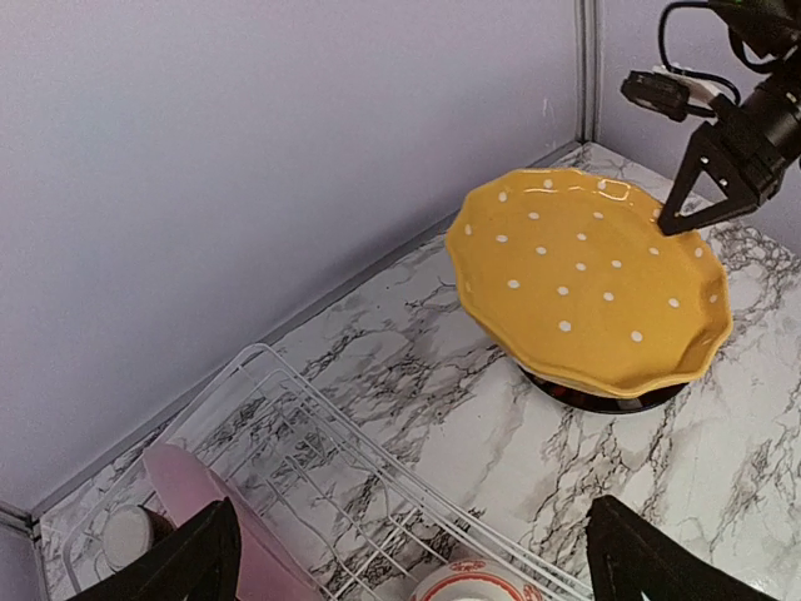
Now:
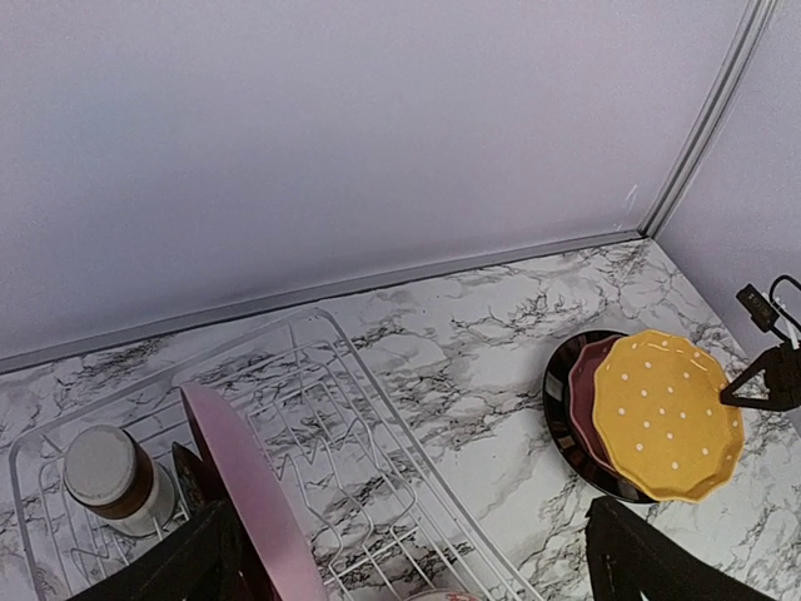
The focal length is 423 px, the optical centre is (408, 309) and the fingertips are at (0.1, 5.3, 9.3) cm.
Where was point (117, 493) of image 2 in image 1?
[141, 554]
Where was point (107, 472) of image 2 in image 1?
[131, 543]
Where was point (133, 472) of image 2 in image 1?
[151, 536]
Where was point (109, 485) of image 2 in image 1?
[135, 551]
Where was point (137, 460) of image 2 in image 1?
[152, 525]
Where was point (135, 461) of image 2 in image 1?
[150, 526]
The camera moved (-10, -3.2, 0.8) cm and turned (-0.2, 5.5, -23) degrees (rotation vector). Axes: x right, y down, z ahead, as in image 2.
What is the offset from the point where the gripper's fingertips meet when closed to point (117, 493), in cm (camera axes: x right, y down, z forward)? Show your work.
Match in image 1: (141, 554)
Lens distortion: too large to triangulate
Depth by eye ≈ 22.8 cm
Right of the camera ≈ -20.4 cm
Down from the camera ≈ 12.9 cm
From the fingertips = (right, down, depth) − fingertips = (-20.4, 12.9, 22.8) − (0.1, 5.3, 9.3) = (-20.5, 7.6, 13.5) cm
If I closed now, would that point be between the fingertips? no
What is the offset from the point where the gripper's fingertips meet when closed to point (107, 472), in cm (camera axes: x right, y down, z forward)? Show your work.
Match in image 1: (131, 543)
Lens distortion: too large to triangulate
Depth by eye ≈ 23.4 cm
Right of the camera ≈ -21.6 cm
Down from the camera ≈ 11.7 cm
From the fingertips = (right, down, depth) − fingertips = (-21.6, 11.7, 23.4) − (0.1, 5.3, 9.3) = (-21.7, 6.4, 14.1) cm
If I closed now, would that point be between the fingertips? no
